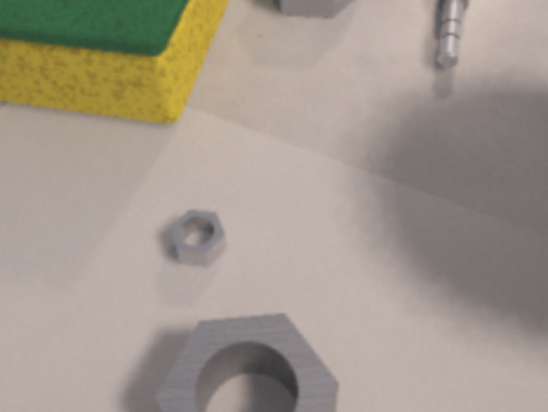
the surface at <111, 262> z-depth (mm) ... 173
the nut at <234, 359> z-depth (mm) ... 147
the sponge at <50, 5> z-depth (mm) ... 183
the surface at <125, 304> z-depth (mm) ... 166
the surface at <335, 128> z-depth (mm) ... 198
